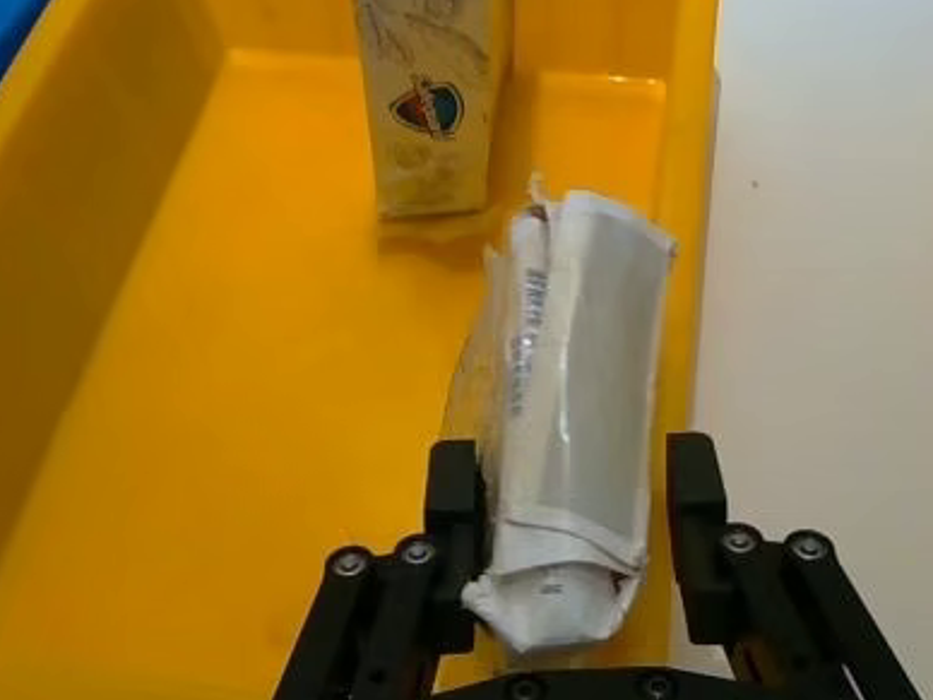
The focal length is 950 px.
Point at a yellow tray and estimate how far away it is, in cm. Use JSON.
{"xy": [49, 410], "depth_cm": 25.4}
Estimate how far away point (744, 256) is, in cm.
29.6
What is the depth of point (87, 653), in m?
0.237
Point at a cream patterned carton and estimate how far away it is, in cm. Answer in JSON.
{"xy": [571, 374], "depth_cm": 13.4}
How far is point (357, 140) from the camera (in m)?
0.322
